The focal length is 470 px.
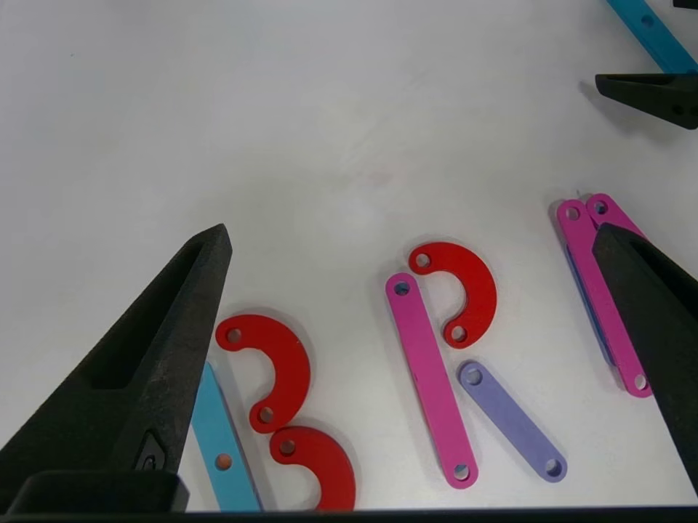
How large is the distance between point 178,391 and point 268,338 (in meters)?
0.197

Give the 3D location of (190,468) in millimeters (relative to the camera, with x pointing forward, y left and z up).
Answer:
(279, 91, -121)

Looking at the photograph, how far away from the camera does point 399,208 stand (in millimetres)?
306

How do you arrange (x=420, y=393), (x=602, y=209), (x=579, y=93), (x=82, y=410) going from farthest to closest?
1. (x=579, y=93)
2. (x=602, y=209)
3. (x=420, y=393)
4. (x=82, y=410)

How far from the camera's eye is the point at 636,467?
27.7 cm

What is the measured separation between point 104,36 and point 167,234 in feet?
0.494

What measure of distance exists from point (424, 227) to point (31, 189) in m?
0.253

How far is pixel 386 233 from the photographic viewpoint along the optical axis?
0.994ft

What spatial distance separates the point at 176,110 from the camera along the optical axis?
12.60 inches

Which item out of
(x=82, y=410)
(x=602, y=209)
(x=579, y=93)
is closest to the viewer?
(x=82, y=410)

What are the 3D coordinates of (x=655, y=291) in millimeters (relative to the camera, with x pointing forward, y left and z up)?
(90, -61, -6)

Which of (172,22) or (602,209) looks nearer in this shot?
(602,209)

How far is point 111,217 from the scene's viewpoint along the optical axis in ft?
1.007

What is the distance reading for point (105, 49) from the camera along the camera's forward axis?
329mm

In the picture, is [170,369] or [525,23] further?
[525,23]

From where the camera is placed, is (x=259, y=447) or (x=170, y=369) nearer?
(x=170, y=369)

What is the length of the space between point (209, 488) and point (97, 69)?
282 millimetres

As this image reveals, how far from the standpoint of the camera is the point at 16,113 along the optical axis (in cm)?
32.1

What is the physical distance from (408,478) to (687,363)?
22.7 centimetres

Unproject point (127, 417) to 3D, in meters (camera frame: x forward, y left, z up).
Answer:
(0.071, 0.033, -0.023)

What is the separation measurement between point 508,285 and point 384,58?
0.179 metres

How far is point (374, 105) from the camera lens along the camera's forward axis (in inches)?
12.57

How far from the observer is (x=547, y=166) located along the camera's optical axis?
12.22 inches
